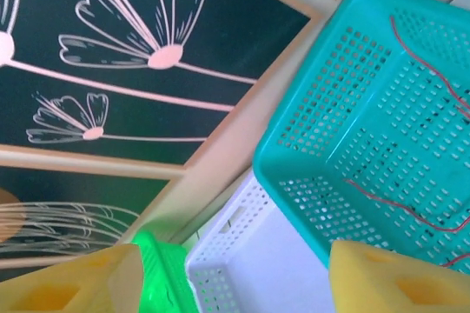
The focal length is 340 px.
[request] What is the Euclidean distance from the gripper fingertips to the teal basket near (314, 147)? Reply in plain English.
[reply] The teal basket near (314, 147) is 0.39 m away.
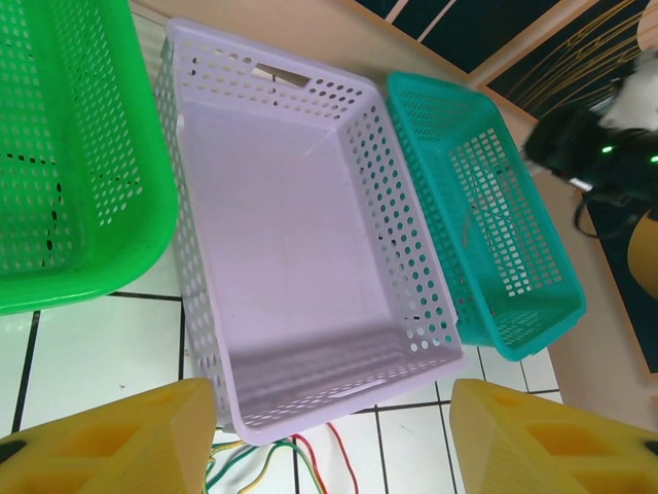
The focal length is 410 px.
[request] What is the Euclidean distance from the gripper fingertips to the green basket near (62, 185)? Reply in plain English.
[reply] The green basket near (62, 185) is 0.31 m away.
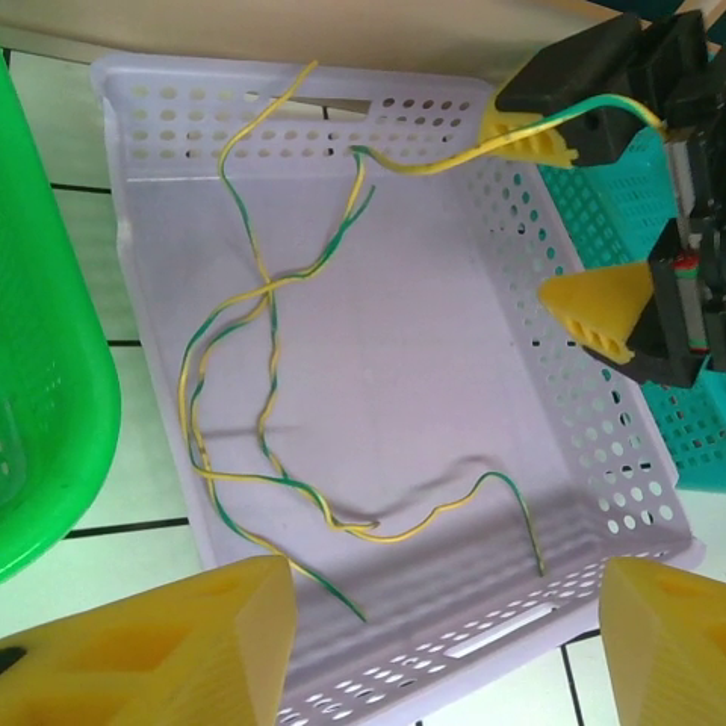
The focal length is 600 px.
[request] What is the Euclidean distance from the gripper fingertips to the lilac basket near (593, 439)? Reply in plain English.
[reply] The lilac basket near (593, 439) is 0.31 m away.
